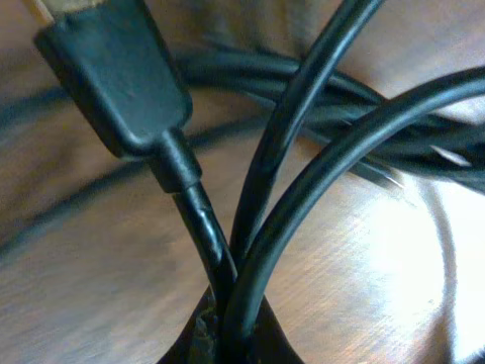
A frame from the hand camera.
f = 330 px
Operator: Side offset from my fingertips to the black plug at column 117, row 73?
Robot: My estimate is 26 millimeters to the left.
